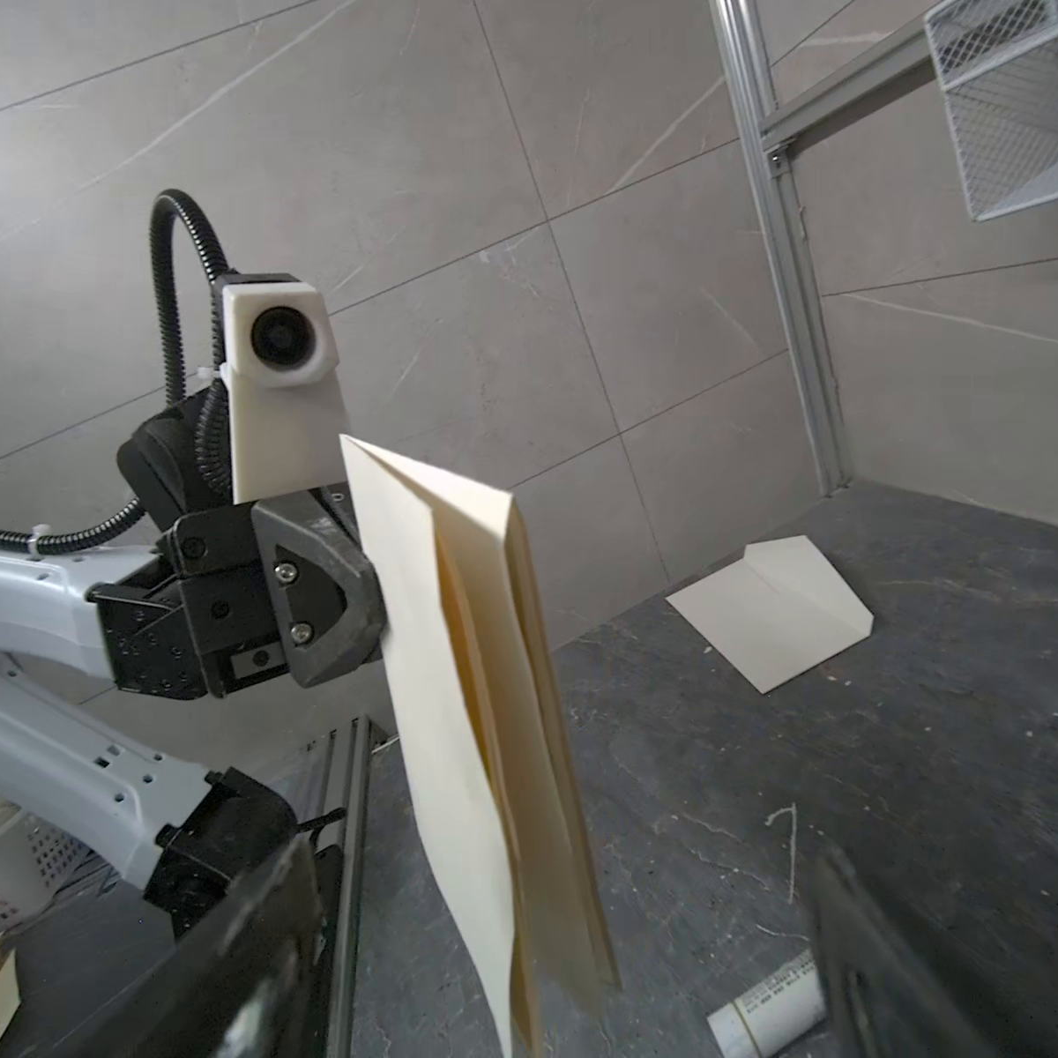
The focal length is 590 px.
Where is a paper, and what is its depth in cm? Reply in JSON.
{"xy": [776, 611], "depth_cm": 61.3}
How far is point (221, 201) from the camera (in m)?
0.615
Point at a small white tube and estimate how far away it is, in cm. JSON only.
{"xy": [776, 1011], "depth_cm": 29.4}
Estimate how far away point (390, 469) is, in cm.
12.2
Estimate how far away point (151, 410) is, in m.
0.633
